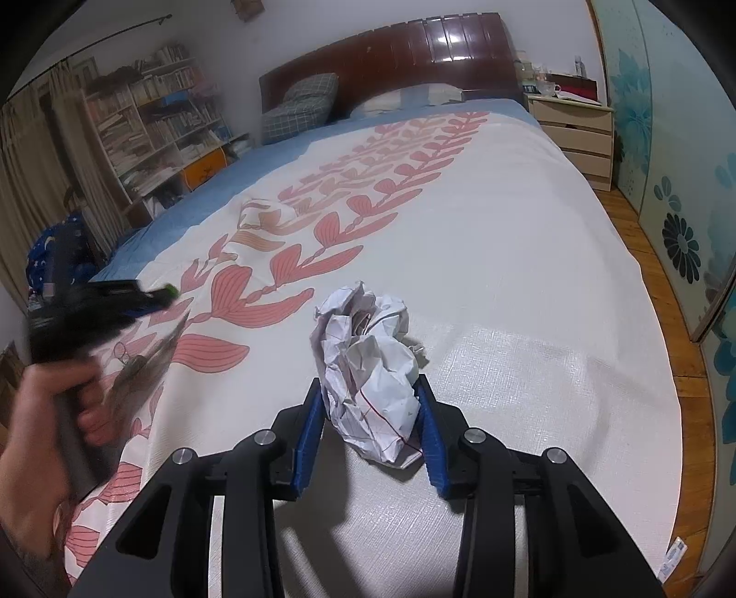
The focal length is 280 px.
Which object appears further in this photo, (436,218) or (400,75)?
(400,75)

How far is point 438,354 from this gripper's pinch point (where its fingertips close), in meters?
0.036

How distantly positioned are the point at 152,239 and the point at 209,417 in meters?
1.007

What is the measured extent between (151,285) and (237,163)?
1.286m

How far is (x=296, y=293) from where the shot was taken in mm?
217

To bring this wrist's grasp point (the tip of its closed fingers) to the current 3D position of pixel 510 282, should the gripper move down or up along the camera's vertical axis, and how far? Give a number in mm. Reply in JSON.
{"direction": "up", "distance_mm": 55}

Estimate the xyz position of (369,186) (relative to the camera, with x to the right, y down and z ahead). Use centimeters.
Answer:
(0.1, -19.7, 40.3)

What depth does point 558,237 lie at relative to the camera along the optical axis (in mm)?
168

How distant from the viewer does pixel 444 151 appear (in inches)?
17.11

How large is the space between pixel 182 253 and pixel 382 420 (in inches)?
21.89

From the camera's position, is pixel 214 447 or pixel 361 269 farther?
pixel 361 269

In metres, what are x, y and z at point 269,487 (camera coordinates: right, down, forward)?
(-0.026, 0.046, 0.062)

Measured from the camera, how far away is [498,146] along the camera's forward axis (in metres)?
0.383

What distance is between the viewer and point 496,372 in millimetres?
114

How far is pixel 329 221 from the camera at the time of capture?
32.9 cm

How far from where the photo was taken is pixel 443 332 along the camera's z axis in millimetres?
139

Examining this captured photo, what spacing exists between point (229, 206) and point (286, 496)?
0.710 meters

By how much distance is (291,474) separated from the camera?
0.065 m

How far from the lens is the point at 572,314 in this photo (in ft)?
0.397

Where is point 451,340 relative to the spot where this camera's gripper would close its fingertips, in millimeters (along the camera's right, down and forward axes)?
(39, -24, 4)

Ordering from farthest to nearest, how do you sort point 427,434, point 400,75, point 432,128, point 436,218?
1. point 400,75
2. point 432,128
3. point 436,218
4. point 427,434

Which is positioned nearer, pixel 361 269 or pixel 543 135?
pixel 361 269

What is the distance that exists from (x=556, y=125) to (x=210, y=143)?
245.6 cm

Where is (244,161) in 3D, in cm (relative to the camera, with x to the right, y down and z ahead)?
(-69.8, -85.9, 130.7)

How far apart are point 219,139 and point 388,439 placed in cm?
261.3

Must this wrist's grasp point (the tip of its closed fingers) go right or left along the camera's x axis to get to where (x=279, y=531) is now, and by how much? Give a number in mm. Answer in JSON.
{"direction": "left", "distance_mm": 36}

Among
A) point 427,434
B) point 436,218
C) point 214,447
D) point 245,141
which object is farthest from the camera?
point 245,141
